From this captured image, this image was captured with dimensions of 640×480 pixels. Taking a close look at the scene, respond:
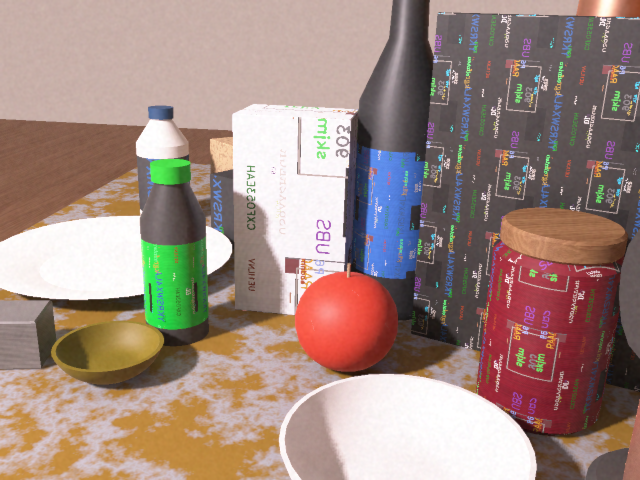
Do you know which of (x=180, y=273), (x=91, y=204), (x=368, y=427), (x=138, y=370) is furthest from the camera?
(x=91, y=204)

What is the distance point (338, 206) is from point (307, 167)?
4.1 cm

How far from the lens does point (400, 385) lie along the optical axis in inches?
16.48

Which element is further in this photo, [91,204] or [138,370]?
[91,204]

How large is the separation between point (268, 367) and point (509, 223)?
0.208 m

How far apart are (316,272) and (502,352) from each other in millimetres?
194

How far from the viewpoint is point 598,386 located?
41.3 cm

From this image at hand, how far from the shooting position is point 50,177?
3.584m

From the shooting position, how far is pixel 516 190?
477 millimetres

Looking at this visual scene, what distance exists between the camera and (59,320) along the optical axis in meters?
0.557

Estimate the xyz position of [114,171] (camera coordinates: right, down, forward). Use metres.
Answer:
(-1.186, -0.395, 3.762)

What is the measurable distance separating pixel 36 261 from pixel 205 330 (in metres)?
0.243

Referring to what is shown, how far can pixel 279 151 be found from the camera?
1.751 feet

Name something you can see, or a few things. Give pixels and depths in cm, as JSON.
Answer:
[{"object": "bowl", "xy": [108, 351], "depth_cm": 49.9}, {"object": "plate", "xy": [86, 259], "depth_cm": 68.3}]

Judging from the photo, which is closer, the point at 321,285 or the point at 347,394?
the point at 347,394

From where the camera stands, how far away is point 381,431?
1.335 ft

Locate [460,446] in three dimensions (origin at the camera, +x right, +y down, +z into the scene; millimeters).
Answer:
(84, 124, 392)

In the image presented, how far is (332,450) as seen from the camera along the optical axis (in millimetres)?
387
